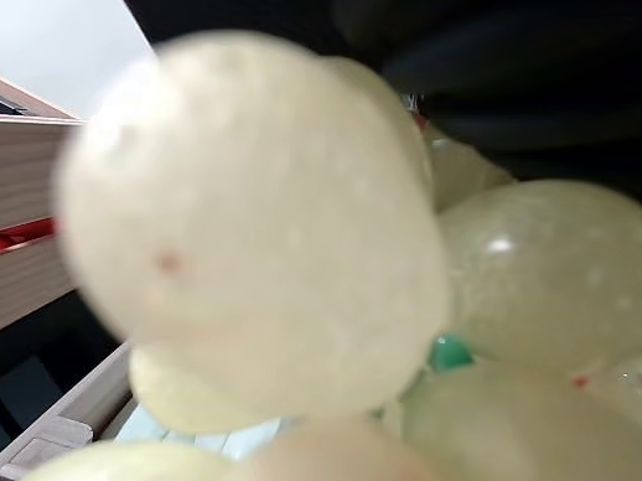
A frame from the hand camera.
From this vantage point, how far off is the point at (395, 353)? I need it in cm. Roughly 6.8 centimeters from the viewpoint.
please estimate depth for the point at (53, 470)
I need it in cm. Looks like 7.2 centimeters.
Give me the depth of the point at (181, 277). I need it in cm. Somewhere near 6.2 centimeters.
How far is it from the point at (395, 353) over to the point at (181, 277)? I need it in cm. It's about 3.9 centimeters.
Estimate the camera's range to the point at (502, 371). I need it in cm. It's roughly 6.8 centimeters from the lens.
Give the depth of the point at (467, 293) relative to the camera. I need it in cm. Roughly 6.6 centimeters from the viewpoint.
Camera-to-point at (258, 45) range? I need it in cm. The point at (258, 45) sits about 6.1 centimeters away.
